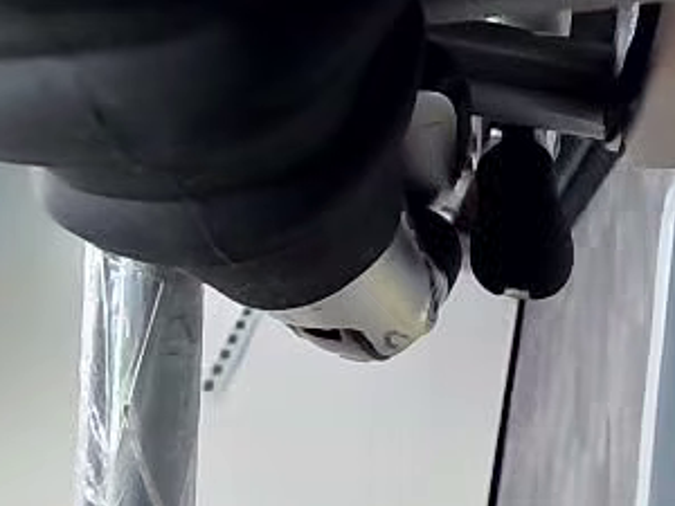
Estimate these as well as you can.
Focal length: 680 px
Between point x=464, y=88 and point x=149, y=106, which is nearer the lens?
point x=149, y=106
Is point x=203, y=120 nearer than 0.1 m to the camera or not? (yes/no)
yes
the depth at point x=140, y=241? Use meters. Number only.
0.076
